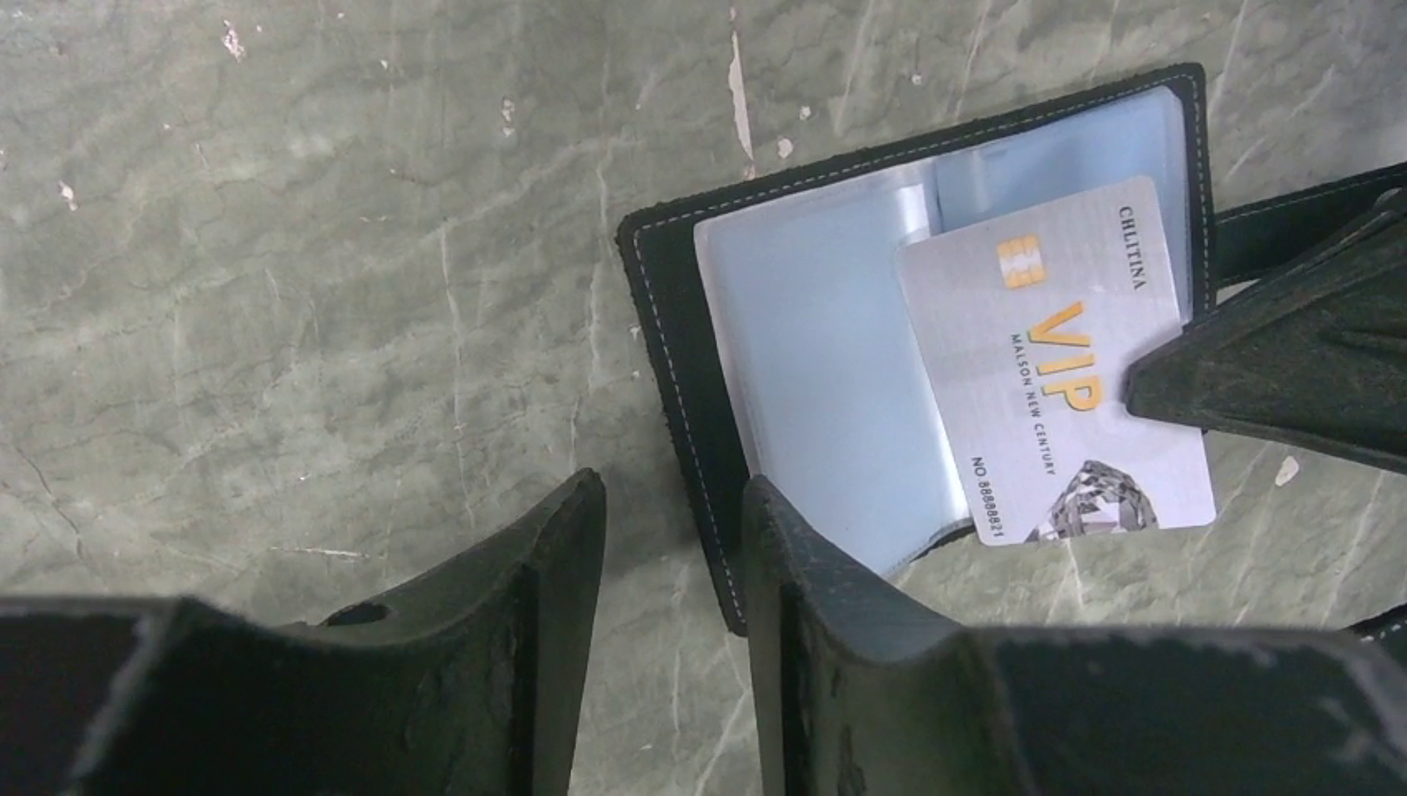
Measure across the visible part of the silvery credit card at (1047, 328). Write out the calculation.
Real size ≈ 8.2 cm
Edge pixels: (1022, 210), (1091, 533)
Size in pixels = sqrt((1091 - 1022)^2 + (533 - 210)^2) = 330 px
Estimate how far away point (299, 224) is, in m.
0.13
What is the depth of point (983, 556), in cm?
20.1
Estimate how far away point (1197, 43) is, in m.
0.18
